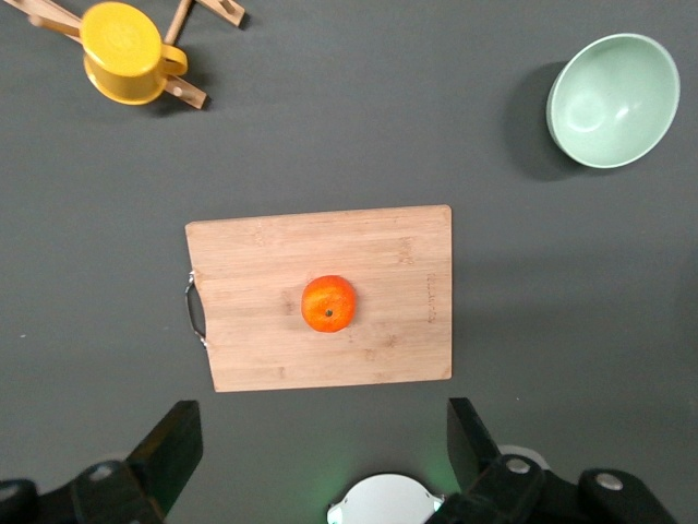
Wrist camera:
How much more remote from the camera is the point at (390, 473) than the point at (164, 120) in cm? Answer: 13.4
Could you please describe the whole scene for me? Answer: A wooden cutting board with an orange fruit on it lies on a dark grey surface. A yellow mug hangs upside down on a wooden rack at the upper left, and a pale green bowl sits at the upper right. Black gripper fingers and a rounded white object are visible along the bottom edge.
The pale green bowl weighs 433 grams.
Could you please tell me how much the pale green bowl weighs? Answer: The pale green bowl weighs 433 grams.
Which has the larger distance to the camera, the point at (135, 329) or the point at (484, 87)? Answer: point at (135, 329)
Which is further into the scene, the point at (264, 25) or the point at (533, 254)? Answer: point at (533, 254)
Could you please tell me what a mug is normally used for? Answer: Drinking beverages.
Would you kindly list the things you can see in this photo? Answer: I can see a yellow mug on a wooden rack, a pale green bowl, a wooden cutting board, an orange fruit, a rounded white object and black gripper fingers.
